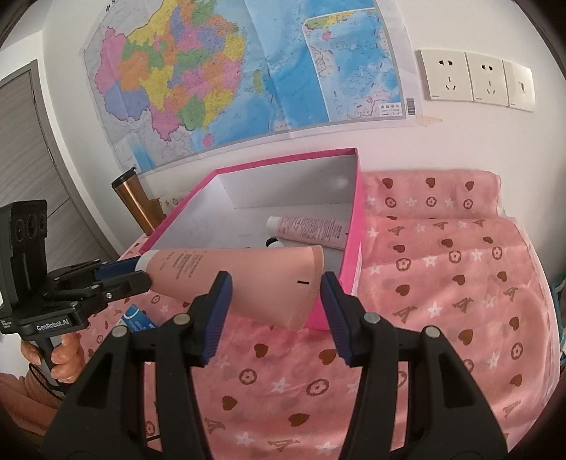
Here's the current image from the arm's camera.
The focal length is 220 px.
> What's the depth to the surface at column 253, row 47?
287 mm
> What's the z-distance of the surface at column 185, row 361 from the camera?
57 mm
> What's the spatial distance between the surface at column 253, row 47 and the surface at column 268, row 283?
377 mm
> how far away is the surface at column 298, row 148 from the camera in this shot
389 mm
> depth from camera for the surface at column 268, row 283
120 mm
> So how far away from us is the surface at column 189, row 76 in this picture?
361 mm
